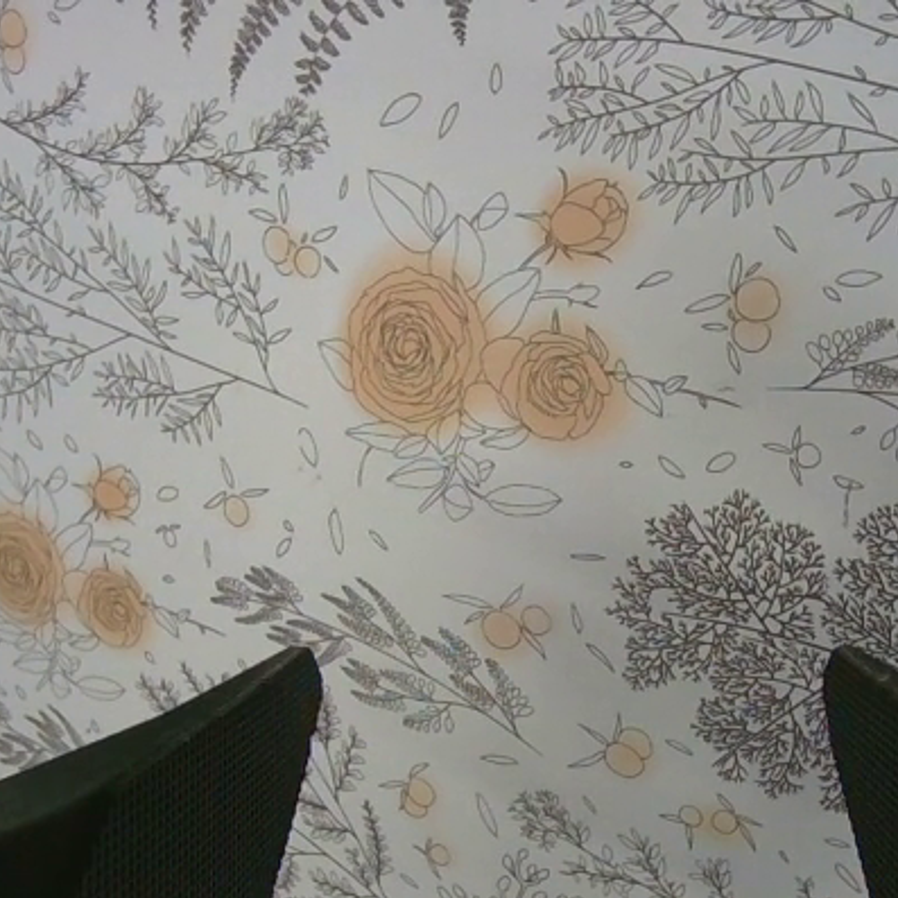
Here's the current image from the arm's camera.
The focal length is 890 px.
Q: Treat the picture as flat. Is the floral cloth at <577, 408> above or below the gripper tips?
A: Above
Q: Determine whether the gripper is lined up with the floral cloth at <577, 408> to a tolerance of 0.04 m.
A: Yes
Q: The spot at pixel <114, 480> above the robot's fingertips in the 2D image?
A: Yes
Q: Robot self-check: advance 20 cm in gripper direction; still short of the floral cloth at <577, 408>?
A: No
